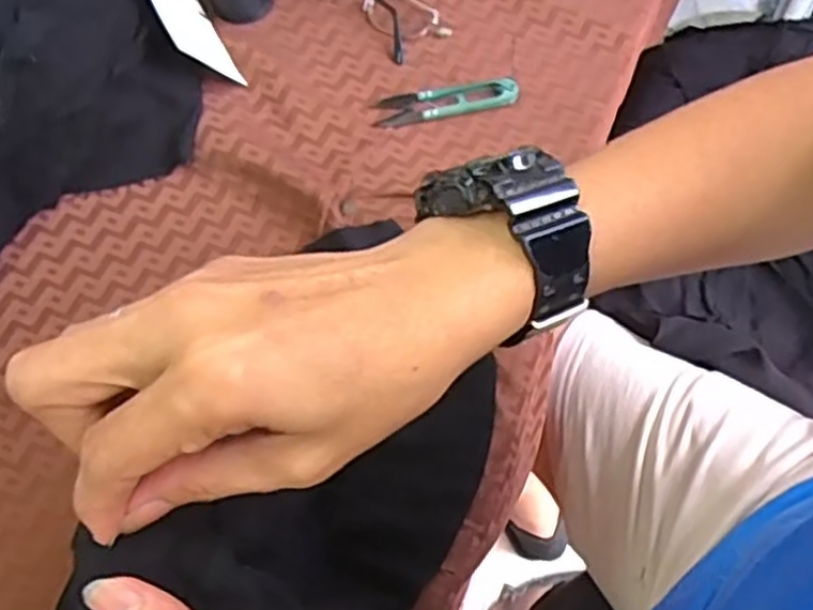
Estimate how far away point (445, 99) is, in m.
0.54
